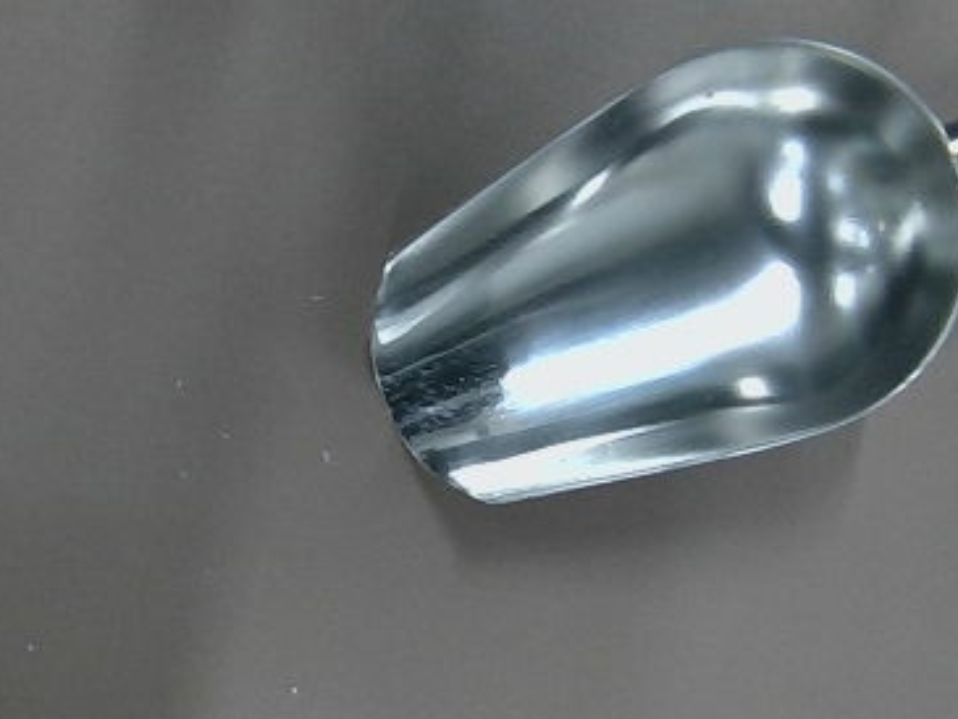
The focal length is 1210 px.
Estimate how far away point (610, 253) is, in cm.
30.6
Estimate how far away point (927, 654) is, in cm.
33.0
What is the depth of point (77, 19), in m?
0.33
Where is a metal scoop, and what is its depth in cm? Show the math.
Location: (683, 276)
Edge pixels: (765, 44), (845, 425)
Span in pixels = √((845 − 765)² + (425 − 44)²) = 389 px
Actual span ≈ 9.4 cm
Distance from the camera = focal length × actual span ÷ span in pixels = 1210 × 9.4 ÷ 389 = 29.2 cm
